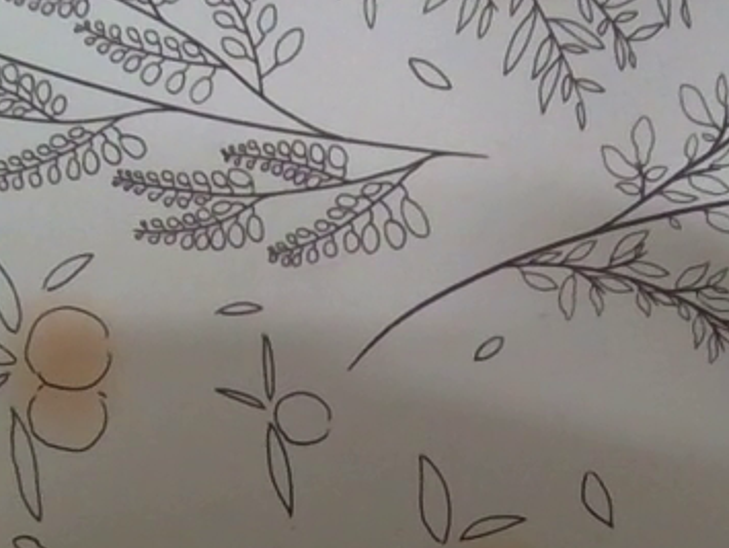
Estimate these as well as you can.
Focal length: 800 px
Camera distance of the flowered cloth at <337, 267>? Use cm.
9.7cm
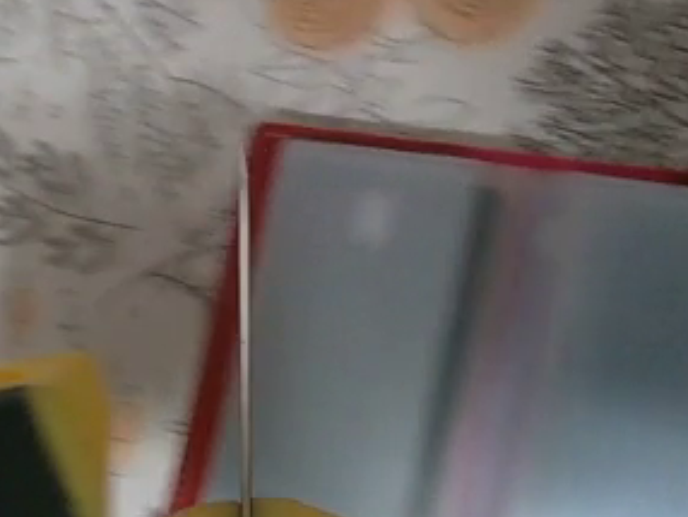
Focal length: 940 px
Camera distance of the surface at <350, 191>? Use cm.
21.9cm
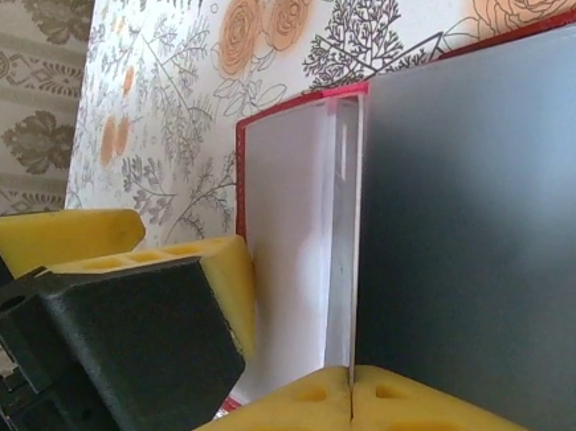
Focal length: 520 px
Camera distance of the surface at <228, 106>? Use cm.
22.0cm
